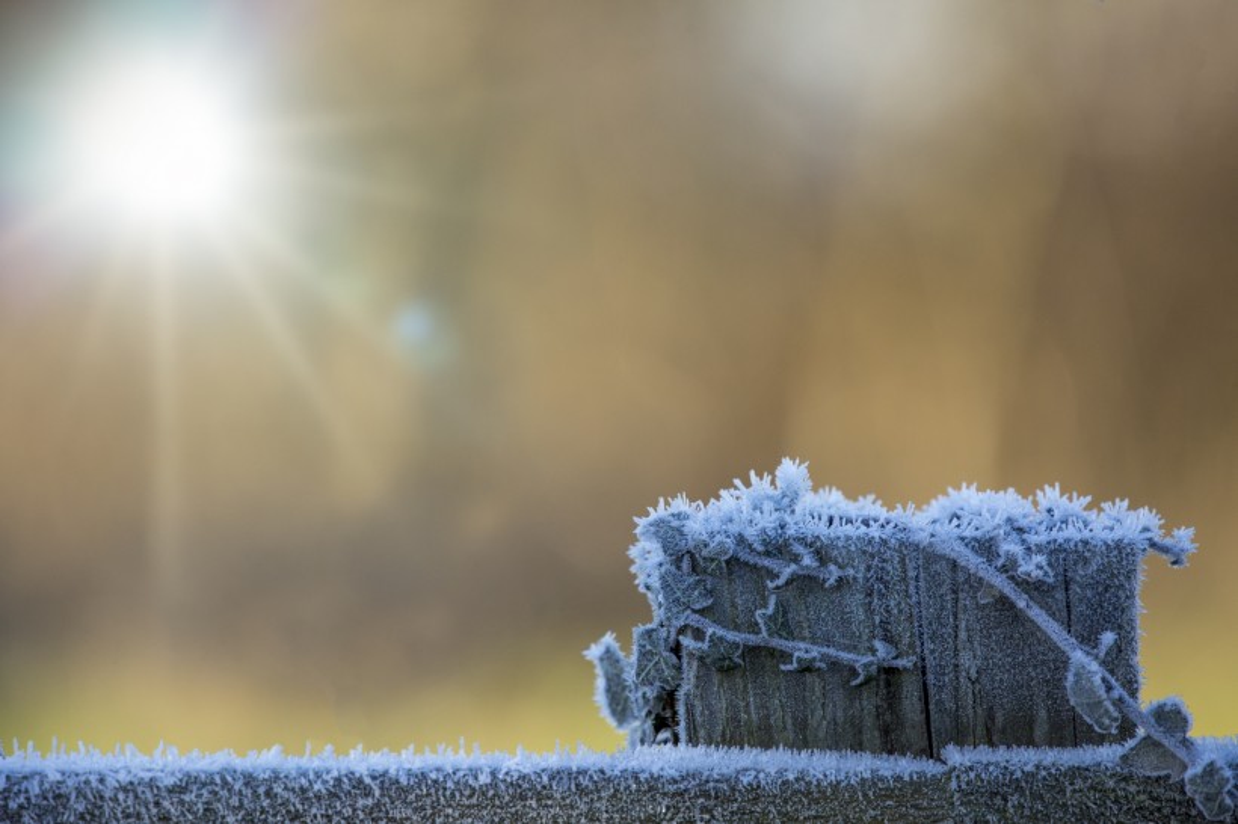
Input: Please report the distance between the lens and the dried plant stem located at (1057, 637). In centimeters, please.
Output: Estimated at 36.3 centimeters.
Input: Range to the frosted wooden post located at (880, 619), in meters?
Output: Roughly 0.372 meters from the viewpoint.
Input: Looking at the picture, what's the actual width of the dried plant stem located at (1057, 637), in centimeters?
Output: Looks like 0.3 centimeters.
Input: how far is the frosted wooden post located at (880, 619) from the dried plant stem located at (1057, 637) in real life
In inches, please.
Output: I get 1.5 inches.
